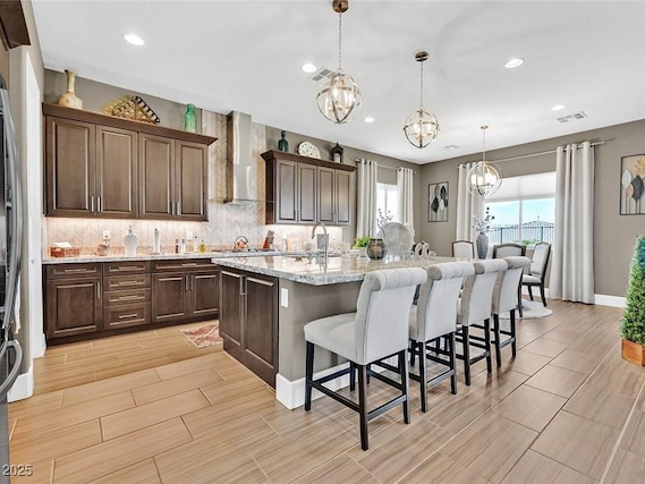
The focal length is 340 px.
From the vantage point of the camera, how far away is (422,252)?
390 centimetres

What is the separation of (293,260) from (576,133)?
5860 millimetres

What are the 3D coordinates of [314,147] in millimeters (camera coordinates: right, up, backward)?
(-141, 1769, -6322)

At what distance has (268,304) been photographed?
8.25ft

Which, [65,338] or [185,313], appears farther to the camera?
[185,313]

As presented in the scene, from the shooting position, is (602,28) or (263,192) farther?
(263,192)

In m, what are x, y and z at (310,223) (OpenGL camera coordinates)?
(-0.22, 0.33, -6.07)

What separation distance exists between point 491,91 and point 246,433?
15.1 feet

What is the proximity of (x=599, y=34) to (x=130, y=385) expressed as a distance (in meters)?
5.03

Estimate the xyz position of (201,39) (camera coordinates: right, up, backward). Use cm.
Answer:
(-115, 193, -323)

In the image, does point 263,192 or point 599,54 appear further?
point 263,192

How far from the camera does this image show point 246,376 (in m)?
2.77

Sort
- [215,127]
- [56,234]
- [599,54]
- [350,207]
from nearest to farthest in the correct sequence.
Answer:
[599,54], [56,234], [215,127], [350,207]

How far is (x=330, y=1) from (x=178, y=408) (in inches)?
127

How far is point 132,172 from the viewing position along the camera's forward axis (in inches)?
165

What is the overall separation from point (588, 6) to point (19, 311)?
16.0 ft

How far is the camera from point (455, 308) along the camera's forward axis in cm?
243

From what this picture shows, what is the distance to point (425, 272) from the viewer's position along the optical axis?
79.3 inches

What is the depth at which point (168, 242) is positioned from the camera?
4.78 metres

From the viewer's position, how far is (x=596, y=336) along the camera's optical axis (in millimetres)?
3821

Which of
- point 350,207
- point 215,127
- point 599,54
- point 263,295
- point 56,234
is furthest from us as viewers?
point 350,207

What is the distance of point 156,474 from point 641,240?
421cm

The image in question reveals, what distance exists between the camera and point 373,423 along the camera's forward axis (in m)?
2.10
